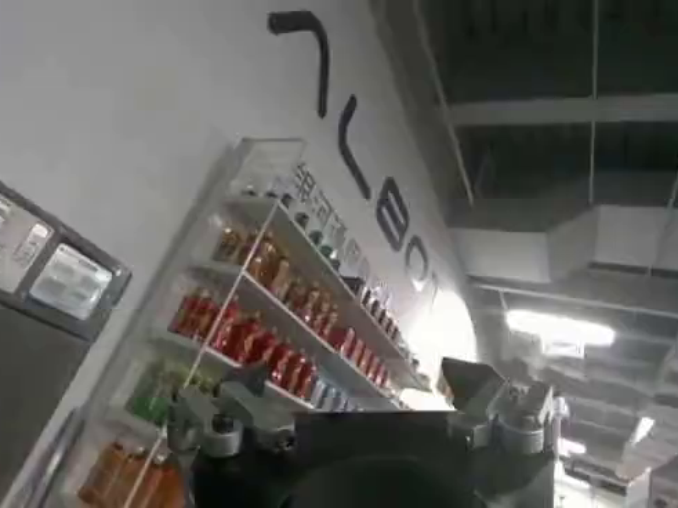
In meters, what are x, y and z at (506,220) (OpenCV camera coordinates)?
(1.811, -0.364, 4.959)

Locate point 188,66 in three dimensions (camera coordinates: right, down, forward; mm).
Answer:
(-611, -758, 1861)

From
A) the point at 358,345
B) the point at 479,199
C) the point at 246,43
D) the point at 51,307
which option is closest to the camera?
the point at 51,307

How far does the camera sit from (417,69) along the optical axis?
151.73 inches

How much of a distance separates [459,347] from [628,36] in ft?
13.280

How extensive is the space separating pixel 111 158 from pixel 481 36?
3.836 m

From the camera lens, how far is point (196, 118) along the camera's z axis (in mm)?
1932

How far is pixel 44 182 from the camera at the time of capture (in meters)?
1.451

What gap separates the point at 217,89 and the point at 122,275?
143.9cm

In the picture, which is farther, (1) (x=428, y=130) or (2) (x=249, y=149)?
(1) (x=428, y=130)

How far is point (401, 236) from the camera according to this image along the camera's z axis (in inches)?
156.96

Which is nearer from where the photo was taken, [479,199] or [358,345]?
[358,345]

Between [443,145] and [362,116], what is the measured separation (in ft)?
5.774

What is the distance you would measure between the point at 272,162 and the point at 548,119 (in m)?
2.693

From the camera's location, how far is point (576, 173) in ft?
16.203

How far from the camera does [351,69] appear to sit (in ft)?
9.703

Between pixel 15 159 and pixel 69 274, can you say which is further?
pixel 15 159

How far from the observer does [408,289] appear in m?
4.314

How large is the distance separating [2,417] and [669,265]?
5884 mm

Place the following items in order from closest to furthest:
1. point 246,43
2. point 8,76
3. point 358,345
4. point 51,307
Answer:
point 51,307 → point 8,76 → point 246,43 → point 358,345

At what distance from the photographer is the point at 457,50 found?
4.421 metres

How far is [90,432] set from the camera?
1.678 m

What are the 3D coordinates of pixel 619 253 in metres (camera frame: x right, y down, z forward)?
(3.127, -0.006, 5.069)
